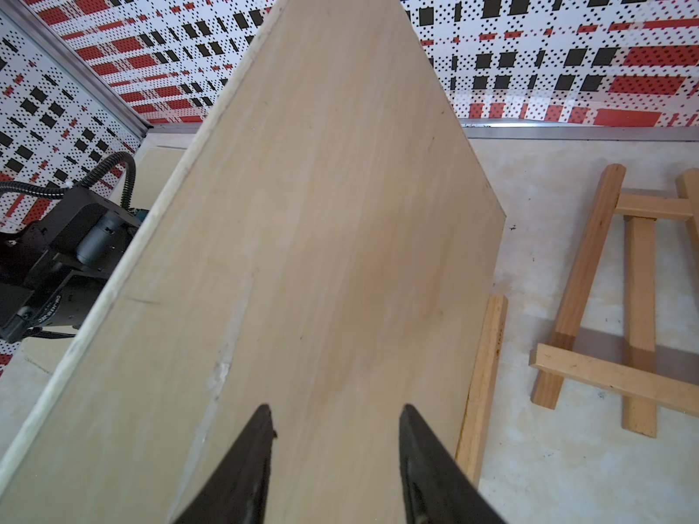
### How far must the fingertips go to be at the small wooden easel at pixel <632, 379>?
12.3in

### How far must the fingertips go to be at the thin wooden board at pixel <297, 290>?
2.5in

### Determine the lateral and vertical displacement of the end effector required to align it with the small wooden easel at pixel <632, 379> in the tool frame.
right by 10.3in; down by 4.6in

